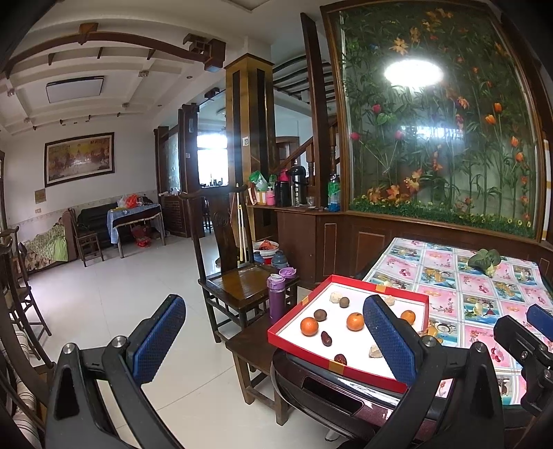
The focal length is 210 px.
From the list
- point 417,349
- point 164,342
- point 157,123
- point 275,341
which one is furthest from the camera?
point 157,123

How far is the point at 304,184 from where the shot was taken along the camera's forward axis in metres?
2.096

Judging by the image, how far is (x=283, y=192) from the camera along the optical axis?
1940mm

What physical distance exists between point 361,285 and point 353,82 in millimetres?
1771

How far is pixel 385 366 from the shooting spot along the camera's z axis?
25.9cm

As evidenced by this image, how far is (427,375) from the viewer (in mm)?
46

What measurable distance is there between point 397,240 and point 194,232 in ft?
3.373

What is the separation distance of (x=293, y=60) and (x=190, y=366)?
3955 mm

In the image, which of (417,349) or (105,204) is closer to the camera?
(417,349)

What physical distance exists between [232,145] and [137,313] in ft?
6.793

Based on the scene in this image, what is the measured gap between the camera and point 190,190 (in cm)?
354.5

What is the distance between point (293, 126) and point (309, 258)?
4.538m

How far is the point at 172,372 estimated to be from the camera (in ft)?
3.208

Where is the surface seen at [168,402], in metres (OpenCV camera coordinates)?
(-0.560, 0.894, 0.756)

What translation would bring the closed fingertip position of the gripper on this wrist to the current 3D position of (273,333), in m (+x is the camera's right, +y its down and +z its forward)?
(-0.001, 0.136, 0.206)

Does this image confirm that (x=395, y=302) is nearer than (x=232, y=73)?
Yes

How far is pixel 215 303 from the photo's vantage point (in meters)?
1.130

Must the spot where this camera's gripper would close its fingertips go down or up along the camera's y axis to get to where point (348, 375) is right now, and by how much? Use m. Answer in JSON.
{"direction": "down", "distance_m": 0.178}

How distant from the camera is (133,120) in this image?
12.307 ft

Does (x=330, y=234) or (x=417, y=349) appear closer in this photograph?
(x=417, y=349)

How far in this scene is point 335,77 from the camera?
1433mm

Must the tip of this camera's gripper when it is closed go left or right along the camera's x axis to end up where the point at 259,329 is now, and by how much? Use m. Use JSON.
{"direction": "left", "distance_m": 0.058}

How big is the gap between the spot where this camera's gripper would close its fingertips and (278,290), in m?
0.644

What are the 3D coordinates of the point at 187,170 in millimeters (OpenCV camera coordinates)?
(-1534, -1125, 3454)

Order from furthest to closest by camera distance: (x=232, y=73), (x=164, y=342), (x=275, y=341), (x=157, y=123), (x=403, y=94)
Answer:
(x=157, y=123), (x=232, y=73), (x=403, y=94), (x=275, y=341), (x=164, y=342)

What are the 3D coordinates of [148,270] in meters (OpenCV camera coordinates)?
(-1.681, 0.487, 2.469)

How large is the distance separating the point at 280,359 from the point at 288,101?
5.195 m
